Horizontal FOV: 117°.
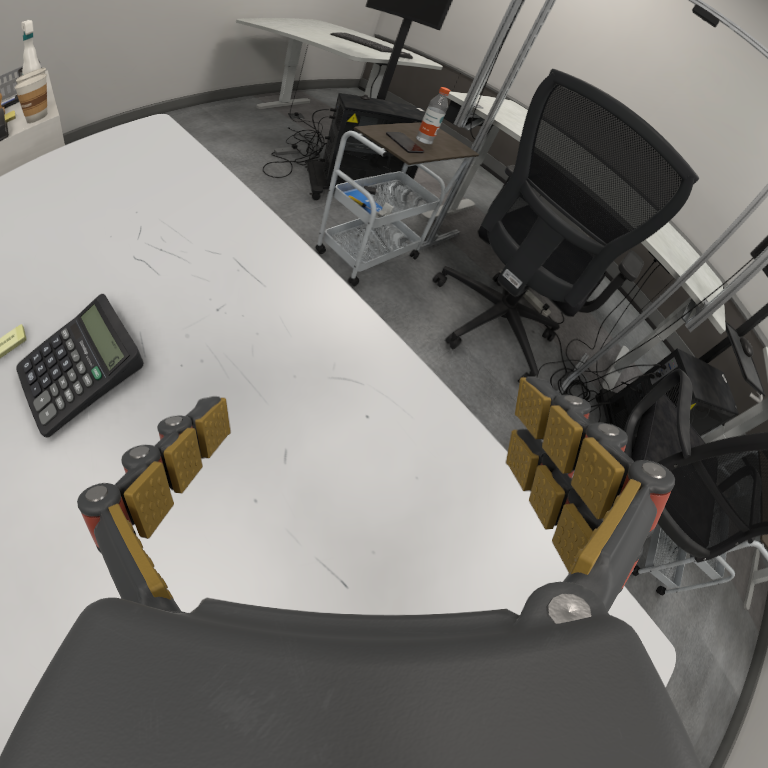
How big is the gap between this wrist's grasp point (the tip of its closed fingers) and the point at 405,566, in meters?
0.251

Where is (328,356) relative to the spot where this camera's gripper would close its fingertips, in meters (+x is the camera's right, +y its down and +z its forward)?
(-0.060, -0.049, 0.281)

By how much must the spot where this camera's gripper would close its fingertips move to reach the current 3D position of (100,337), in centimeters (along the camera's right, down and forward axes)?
(-32.0, -6.9, 17.9)

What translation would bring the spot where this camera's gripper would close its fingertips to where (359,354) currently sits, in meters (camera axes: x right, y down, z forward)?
(-0.024, -0.052, 0.295)

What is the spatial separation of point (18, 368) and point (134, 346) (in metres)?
0.176

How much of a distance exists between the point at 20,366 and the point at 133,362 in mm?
171

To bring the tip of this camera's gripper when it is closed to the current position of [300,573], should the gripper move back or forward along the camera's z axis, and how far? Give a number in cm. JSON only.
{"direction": "forward", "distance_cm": 15.3}

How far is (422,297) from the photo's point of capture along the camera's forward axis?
162.1 cm

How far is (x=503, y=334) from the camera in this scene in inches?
65.22

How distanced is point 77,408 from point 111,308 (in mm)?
126

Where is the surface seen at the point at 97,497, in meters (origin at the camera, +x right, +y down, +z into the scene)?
(-0.083, 0.033, 0.084)

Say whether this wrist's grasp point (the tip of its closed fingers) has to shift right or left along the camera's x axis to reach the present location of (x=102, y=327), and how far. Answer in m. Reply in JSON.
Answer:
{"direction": "left", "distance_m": 0.322}

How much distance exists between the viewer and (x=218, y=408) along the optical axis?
15.5 cm

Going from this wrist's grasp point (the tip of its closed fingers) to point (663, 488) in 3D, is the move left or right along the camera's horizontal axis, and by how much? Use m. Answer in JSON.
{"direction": "right", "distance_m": 0.080}

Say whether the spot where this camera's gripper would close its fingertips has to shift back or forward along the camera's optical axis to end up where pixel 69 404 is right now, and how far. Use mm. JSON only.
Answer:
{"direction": "forward", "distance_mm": 140}

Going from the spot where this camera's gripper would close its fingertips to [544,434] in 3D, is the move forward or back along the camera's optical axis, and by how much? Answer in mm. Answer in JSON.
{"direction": "back", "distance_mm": 25}

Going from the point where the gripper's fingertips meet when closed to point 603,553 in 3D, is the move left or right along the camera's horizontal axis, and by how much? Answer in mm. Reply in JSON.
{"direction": "right", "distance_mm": 49}

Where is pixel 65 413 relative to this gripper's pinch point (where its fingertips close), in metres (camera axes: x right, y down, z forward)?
(-0.336, 0.016, 0.135)

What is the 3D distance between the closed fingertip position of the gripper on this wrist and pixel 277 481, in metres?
0.231

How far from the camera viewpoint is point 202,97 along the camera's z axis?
2.108 m
